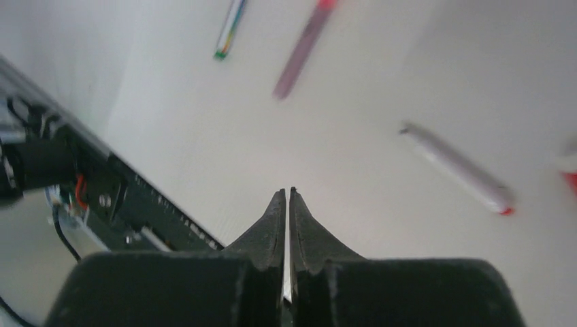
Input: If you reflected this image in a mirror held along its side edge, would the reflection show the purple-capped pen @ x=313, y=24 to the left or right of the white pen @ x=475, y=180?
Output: right
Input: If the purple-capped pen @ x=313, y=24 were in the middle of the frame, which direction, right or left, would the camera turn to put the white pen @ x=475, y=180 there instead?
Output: right
